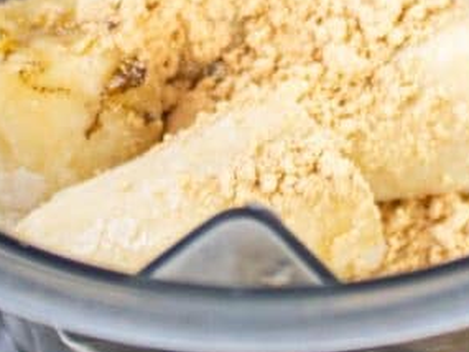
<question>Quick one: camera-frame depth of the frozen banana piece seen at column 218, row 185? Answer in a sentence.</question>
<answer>It's 50.7 cm away.</answer>
